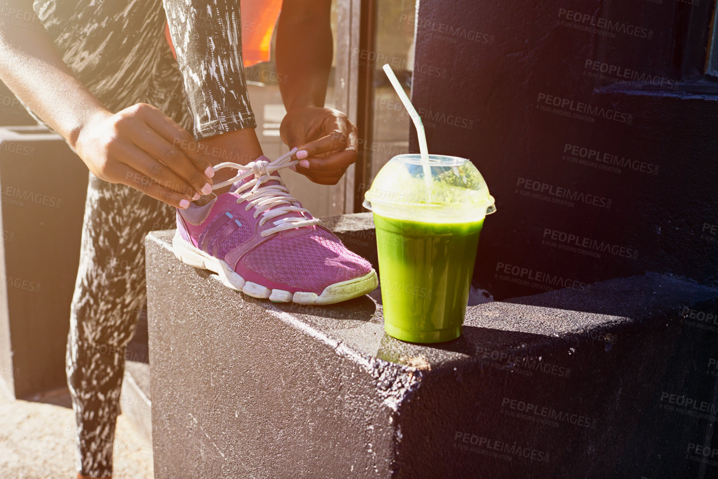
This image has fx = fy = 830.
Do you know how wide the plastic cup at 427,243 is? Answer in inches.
roughly 3.4 inches
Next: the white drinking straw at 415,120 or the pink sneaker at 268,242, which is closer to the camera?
The closer one is the white drinking straw.
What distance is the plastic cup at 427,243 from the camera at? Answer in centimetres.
Depth: 70.5 centimetres.
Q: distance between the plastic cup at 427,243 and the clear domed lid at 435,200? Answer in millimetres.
approx 38 millimetres
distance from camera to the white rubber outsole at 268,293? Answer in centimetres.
Somewhere near 85.4 centimetres.
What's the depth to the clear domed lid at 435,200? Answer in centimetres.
Close to 69.9 centimetres.
